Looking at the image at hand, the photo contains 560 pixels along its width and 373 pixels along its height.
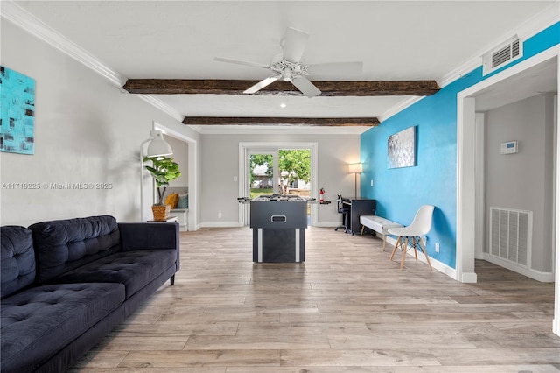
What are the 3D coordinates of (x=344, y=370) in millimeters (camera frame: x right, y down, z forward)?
(393, 1124, 1676)

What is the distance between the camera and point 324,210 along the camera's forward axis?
6.94 metres

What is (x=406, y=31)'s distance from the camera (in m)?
2.39

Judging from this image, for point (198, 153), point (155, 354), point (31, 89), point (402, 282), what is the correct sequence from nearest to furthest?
point (155, 354), point (31, 89), point (402, 282), point (198, 153)

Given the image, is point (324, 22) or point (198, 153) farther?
point (198, 153)

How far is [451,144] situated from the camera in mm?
3332

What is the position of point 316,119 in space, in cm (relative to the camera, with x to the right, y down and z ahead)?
(76, -140, 576)

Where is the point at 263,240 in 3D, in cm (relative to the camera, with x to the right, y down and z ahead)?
(-23, 77, 391)

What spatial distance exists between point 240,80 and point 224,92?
0.26 m

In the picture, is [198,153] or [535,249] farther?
[198,153]

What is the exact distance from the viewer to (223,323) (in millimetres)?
2227

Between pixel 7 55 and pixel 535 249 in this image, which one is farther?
pixel 535 249

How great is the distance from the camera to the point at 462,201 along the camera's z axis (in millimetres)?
3158

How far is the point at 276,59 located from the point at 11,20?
2.01 metres

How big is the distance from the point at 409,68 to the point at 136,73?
325 centimetres

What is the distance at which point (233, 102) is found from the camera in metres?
4.56

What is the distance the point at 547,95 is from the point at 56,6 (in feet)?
15.9

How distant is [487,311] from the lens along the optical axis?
7.97ft

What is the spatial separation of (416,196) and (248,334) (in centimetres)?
330

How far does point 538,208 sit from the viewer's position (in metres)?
3.23

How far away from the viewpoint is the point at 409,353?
72.6 inches

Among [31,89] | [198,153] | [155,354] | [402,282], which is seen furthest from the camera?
[198,153]

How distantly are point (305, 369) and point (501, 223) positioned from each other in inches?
142
